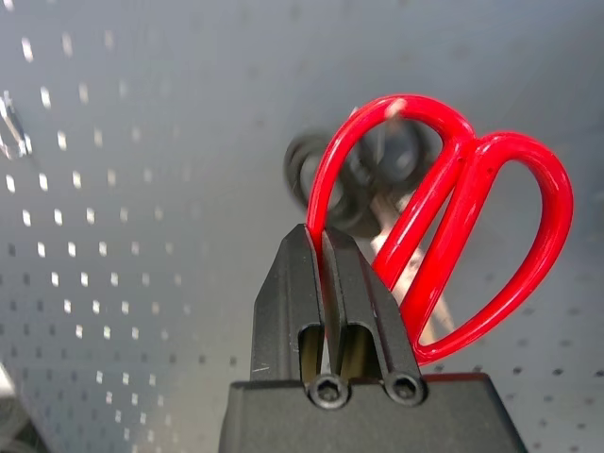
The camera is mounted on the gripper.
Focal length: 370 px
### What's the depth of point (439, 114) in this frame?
I'd estimate 11.4 cm.

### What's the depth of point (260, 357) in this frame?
I'd estimate 7.7 cm.

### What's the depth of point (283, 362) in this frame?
I'd estimate 7.6 cm.

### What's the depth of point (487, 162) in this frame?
I'd estimate 10.8 cm.

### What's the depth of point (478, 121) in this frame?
I'd estimate 18.2 cm.

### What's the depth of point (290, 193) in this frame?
I'd estimate 21.4 cm.

